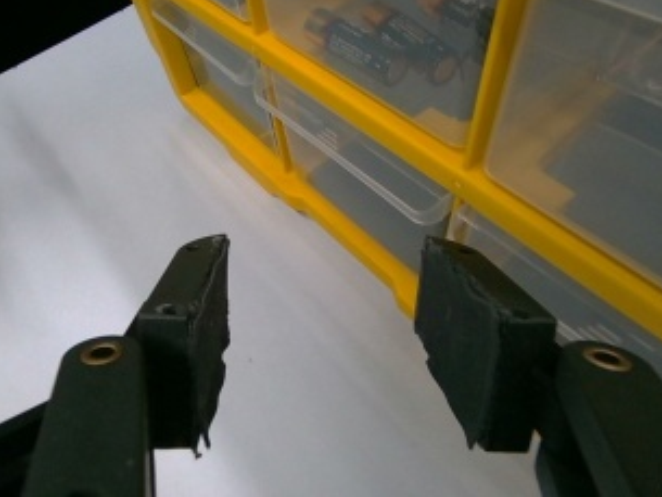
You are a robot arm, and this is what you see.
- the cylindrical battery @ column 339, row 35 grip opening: 1.4 centimeters
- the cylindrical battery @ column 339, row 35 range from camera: 17.8 centimeters
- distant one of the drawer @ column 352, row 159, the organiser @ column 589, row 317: The drawer
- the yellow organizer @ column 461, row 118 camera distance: 15.2 centimeters
